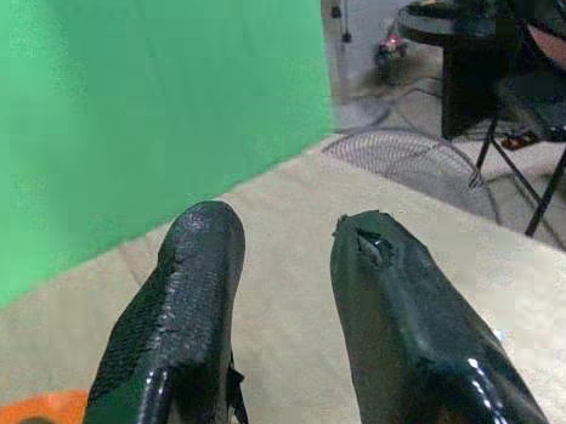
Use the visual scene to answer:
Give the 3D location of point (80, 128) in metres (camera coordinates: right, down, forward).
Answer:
(-0.154, -0.064, 0.367)

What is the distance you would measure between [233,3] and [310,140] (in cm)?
16.1

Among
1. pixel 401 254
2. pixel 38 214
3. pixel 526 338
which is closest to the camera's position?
pixel 401 254

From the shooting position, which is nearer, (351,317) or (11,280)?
(351,317)

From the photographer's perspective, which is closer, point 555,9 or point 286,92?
point 286,92

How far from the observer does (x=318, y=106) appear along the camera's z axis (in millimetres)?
496

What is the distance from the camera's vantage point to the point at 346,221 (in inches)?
3.65

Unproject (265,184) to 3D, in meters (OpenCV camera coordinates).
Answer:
(-0.017, -0.026, 0.471)

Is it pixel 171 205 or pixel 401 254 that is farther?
pixel 171 205

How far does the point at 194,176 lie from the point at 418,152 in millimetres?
574

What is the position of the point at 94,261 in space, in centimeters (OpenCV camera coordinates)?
(-16.0, 4.3, 41.3)

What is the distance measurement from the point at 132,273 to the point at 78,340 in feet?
0.227

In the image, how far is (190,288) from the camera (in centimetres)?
6.7

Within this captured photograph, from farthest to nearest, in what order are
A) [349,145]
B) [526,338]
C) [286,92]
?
[349,145], [286,92], [526,338]

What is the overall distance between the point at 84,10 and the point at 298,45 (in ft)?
0.639

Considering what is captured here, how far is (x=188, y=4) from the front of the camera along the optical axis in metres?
0.379

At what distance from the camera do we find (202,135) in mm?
433

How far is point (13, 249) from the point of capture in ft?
1.221

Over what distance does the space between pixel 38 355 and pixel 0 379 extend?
0.027 meters

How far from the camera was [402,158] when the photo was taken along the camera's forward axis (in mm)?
910

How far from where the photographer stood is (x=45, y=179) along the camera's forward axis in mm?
366

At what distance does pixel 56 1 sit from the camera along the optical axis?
324 mm

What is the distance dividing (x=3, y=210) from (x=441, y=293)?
36.8cm
